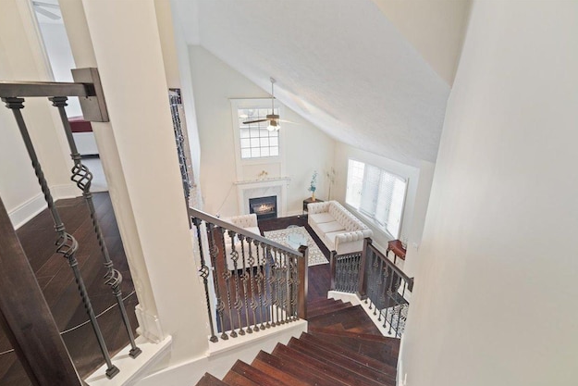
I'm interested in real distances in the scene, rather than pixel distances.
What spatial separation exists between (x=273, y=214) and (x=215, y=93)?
3929mm

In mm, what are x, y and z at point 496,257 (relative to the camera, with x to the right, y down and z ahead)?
(559, 174, 707)

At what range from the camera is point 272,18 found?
93.8 inches

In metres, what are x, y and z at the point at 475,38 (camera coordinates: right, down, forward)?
(0.84, -0.70, 1.19)

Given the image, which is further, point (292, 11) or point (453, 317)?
point (292, 11)

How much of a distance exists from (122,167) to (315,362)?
2048 millimetres

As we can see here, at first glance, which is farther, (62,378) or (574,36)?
(62,378)

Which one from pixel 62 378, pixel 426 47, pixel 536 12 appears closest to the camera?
pixel 536 12

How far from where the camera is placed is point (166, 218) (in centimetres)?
108

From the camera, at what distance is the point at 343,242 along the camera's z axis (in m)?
6.10

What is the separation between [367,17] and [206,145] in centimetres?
634

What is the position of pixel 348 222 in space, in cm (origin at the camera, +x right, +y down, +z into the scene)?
(157, 78, 696)

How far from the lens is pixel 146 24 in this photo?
34.2 inches

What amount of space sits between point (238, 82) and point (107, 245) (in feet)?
20.4

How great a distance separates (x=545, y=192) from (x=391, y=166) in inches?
233

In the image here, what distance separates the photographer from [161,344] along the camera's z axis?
1.23m

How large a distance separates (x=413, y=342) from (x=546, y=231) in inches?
63.7

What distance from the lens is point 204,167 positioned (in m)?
7.43

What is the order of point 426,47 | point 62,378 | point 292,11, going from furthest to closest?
point 292,11 → point 426,47 → point 62,378

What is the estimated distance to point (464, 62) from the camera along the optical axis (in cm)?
139

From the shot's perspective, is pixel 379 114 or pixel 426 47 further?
pixel 379 114

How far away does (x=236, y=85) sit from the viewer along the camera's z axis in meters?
7.04

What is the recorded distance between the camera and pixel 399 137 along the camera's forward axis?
11.4ft
